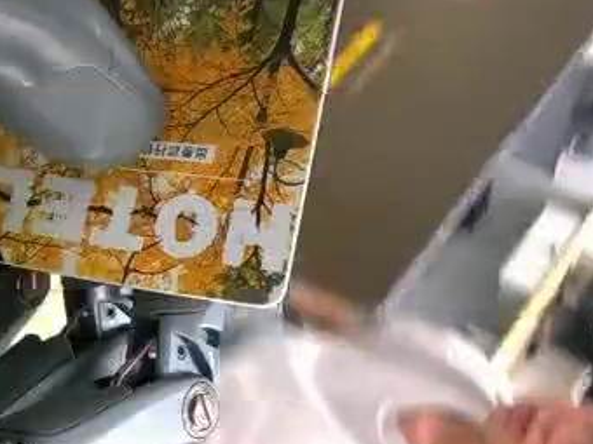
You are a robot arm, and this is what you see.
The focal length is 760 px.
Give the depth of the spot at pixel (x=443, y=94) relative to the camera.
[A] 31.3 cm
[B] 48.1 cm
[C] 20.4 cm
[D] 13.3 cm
[B] 48.1 cm
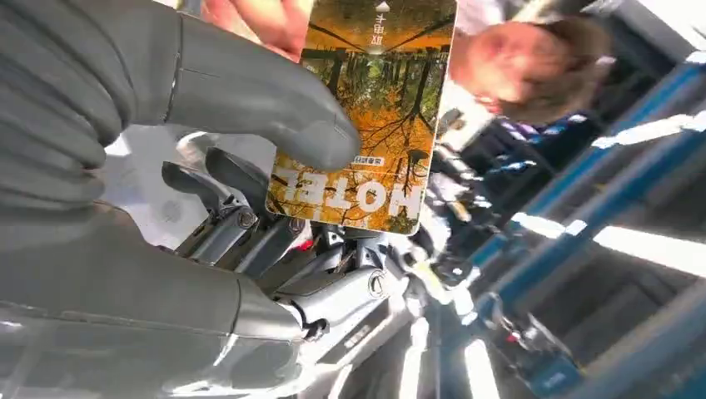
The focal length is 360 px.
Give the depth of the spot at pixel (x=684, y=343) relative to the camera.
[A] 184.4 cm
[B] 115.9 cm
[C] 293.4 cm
[A] 184.4 cm
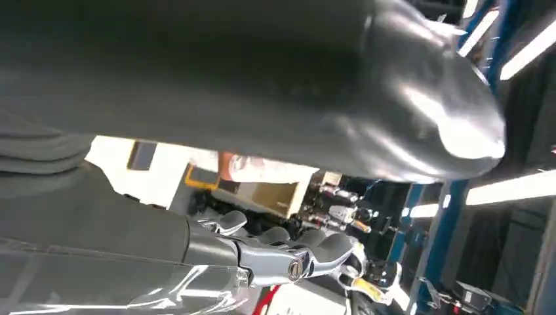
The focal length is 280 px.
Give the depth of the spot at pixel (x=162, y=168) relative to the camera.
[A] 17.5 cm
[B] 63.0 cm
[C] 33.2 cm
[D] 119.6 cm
[B] 63.0 cm
